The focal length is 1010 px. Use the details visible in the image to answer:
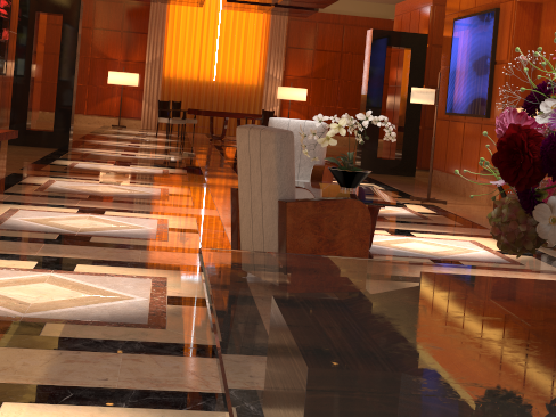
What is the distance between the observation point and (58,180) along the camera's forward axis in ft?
37.8

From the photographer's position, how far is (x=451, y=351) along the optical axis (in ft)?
5.37

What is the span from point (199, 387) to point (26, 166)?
953 cm

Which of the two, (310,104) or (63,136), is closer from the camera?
(63,136)

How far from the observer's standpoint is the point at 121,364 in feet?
13.8

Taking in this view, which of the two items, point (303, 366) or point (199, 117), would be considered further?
point (199, 117)

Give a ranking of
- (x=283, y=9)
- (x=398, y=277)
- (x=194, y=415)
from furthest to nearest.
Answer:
(x=283, y=9) > (x=194, y=415) > (x=398, y=277)

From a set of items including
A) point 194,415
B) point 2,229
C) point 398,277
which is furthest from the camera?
point 2,229

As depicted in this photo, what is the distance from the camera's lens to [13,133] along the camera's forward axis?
436 inches

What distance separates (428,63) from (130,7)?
11506 mm

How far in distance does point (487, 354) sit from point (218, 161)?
15.7 metres

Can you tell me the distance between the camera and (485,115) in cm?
1311

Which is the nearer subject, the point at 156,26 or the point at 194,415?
the point at 194,415

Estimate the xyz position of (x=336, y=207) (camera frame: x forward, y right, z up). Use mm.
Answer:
(5709, 332, 5)

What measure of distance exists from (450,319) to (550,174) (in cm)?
36

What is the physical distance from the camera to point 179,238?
781 centimetres

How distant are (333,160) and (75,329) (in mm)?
3397

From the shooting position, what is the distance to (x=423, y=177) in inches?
699

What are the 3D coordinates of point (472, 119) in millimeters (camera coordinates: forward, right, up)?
(13889, 2698, 1240)

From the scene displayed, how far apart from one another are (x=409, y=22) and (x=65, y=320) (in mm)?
17035

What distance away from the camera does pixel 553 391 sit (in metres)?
1.45

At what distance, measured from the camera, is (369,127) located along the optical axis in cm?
1734

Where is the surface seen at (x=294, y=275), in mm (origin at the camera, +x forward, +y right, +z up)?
(2224, 37, -144)
